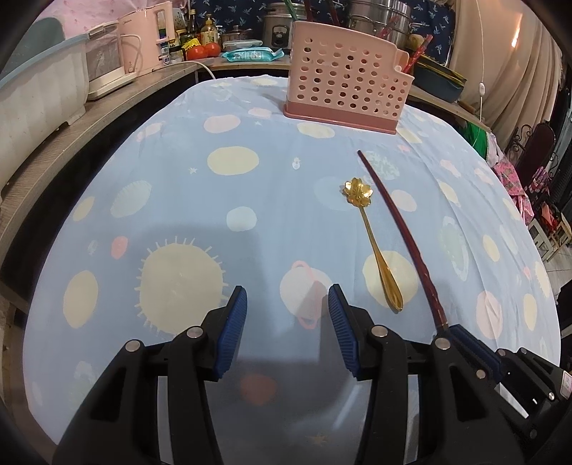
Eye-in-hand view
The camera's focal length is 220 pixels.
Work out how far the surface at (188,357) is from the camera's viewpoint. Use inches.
2.4in.
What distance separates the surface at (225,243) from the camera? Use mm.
150mm.
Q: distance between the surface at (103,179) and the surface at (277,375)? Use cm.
26.5cm.
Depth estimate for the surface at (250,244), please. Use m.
0.150m.
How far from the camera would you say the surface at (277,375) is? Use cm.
10.1cm.
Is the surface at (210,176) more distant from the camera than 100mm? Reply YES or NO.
YES.
